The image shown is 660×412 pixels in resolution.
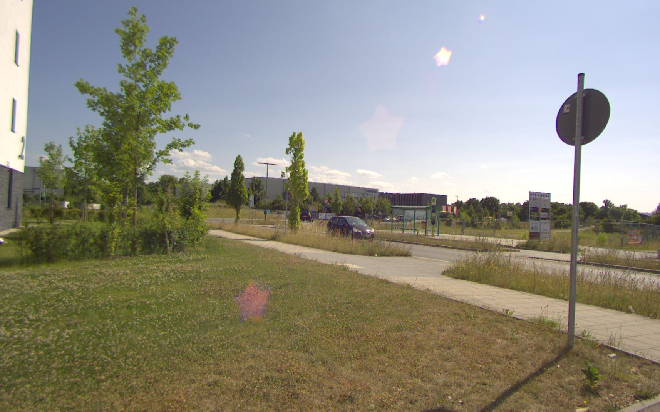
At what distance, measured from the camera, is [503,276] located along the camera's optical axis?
906 cm

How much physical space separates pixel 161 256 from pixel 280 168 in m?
13.3

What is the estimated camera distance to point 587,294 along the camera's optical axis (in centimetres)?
745

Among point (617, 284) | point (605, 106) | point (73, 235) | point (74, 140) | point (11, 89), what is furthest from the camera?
point (74, 140)

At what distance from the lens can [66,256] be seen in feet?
29.0

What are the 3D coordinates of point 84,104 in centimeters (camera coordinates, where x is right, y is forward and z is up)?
(-688, 1067, 272)

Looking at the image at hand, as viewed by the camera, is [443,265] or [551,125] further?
[443,265]

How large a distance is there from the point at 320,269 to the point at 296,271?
0.55 metres

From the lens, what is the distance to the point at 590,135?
13.1 feet

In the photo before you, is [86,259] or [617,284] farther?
[86,259]

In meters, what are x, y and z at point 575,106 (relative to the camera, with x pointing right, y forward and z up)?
(2.67, 4.12, 1.04)

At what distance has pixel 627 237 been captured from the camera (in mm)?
26621

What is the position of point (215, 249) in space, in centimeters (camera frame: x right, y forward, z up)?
(-348, 1156, -128)

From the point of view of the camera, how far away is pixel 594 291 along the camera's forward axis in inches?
286

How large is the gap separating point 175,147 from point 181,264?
5.38 metres

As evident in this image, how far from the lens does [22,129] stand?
841 inches

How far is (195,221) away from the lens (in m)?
11.7

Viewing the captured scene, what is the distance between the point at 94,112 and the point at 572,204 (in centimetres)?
1168

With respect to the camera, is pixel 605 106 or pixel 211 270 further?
pixel 211 270

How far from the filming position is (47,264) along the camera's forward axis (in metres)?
7.98

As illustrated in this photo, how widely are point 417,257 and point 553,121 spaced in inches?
398

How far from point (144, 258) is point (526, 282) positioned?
8.99 m

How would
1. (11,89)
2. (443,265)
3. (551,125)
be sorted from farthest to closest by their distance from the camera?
(11,89) → (443,265) → (551,125)
